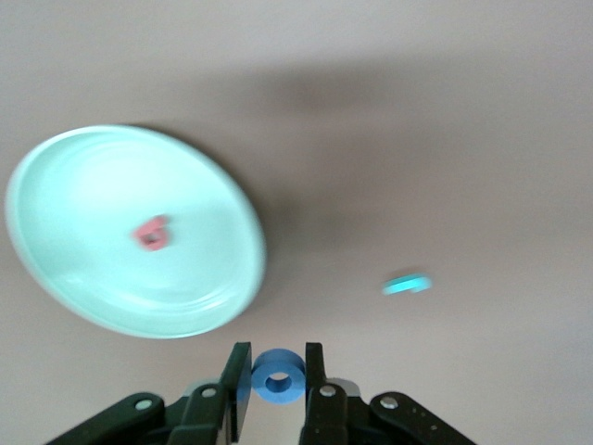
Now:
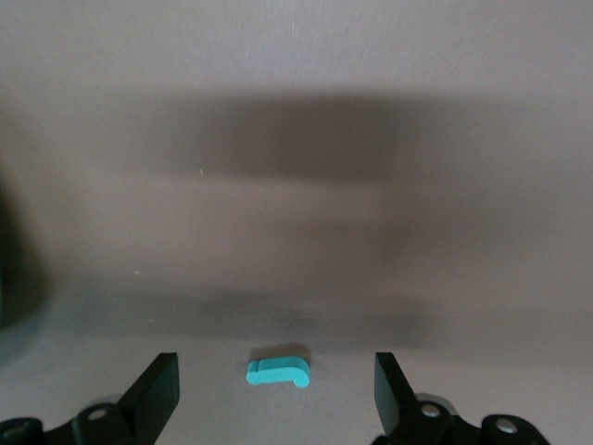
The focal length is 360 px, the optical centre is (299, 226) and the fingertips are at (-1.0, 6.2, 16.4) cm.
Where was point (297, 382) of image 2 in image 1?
[419, 287]
